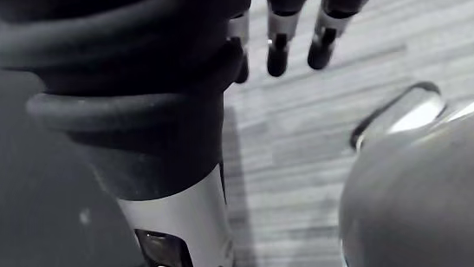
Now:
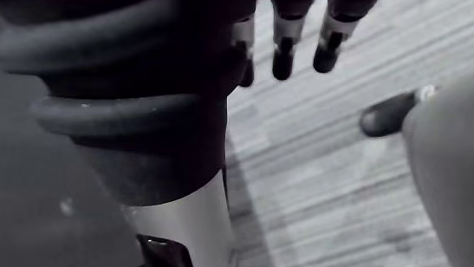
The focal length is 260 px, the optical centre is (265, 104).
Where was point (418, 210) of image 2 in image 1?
hidden
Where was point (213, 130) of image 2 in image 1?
on the gripper
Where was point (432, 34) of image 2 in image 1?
[440, 101]
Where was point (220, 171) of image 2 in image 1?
on the gripper
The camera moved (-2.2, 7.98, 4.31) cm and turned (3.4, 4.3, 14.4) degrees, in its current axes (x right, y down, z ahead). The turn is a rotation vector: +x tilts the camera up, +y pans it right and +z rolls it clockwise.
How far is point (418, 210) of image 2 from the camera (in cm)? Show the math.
Same point in image 1: hidden, so can't triangulate
Depth: about 47.8 cm
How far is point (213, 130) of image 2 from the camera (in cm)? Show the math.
Same point in image 1: it moves with the camera, so can't triangulate
Depth: about 7.1 cm
